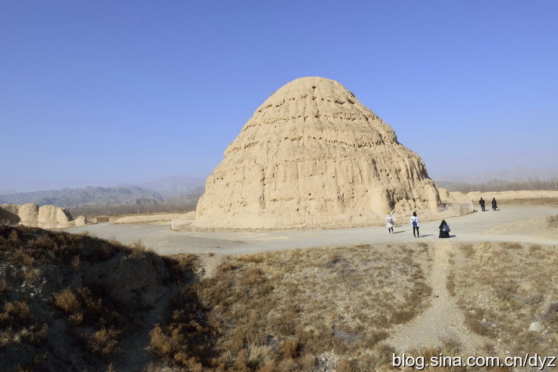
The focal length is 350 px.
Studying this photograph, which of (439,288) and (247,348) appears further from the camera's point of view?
(439,288)

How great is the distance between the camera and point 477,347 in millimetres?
11156

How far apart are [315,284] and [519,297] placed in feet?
24.6

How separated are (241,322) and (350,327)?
392cm

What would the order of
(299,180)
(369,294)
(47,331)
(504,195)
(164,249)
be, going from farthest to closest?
(504,195), (299,180), (164,249), (369,294), (47,331)

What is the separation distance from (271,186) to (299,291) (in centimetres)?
1564

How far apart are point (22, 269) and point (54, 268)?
84 cm

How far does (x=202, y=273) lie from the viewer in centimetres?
1502

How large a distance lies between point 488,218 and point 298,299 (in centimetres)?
2152

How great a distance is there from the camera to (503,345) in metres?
11.0

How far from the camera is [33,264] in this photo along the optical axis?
10172 mm

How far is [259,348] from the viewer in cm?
1120

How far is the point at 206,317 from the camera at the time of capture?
496 inches

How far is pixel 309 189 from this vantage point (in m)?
28.4

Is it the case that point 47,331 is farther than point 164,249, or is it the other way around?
point 164,249

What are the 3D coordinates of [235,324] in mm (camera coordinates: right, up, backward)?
(-1542, -4962, -12469)

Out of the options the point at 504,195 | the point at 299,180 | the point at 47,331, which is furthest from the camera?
the point at 504,195

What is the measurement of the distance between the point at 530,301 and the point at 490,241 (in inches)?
182

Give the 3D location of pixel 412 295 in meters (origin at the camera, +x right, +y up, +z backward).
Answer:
(5.36, -4.41, -14.05)

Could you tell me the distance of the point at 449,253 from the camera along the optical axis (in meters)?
16.5

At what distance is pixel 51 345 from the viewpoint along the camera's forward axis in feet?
28.4

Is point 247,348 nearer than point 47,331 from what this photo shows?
No

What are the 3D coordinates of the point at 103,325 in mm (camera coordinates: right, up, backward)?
(-5087, -4034, -10094)
